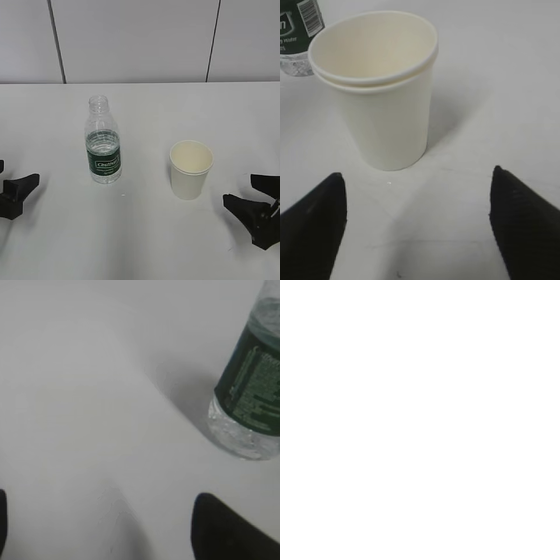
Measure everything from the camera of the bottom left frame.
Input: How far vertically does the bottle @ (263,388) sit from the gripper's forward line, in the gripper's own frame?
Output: Up 0.028 m.
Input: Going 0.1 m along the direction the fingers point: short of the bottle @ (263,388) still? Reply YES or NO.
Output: NO.
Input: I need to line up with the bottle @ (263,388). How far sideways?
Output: Right 0.089 m.
